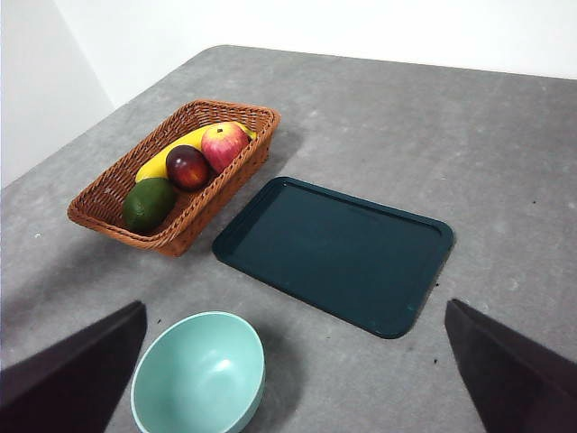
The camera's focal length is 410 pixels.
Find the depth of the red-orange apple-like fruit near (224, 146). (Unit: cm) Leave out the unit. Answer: 57
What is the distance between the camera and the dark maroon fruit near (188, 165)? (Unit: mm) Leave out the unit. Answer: 573
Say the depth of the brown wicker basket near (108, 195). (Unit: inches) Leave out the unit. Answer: 23
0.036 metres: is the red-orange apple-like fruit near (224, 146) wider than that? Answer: Yes
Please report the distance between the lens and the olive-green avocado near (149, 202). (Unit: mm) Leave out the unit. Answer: 543
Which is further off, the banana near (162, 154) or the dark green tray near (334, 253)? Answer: banana
